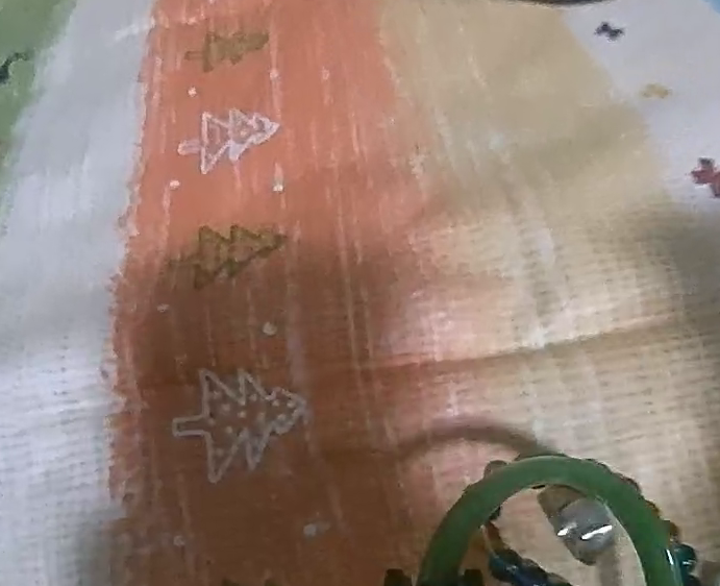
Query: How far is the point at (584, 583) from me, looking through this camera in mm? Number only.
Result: 155
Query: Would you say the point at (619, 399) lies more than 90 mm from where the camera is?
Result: yes
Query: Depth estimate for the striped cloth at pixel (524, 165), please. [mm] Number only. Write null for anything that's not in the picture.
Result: 239
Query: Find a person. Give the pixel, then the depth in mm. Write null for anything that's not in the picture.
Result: null
